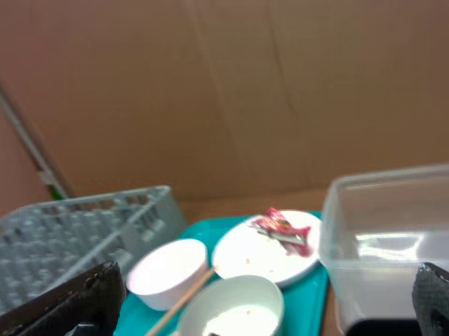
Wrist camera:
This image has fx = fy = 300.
does the gripper need to shift right to line up with the chopstick @ column 168, row 314
Write 1 for yes and 0 for no. Answer: 0
how far away is the chopstick @ column 168, row 314 from the camera in this shot
I need it in inches. Answer: 15.8
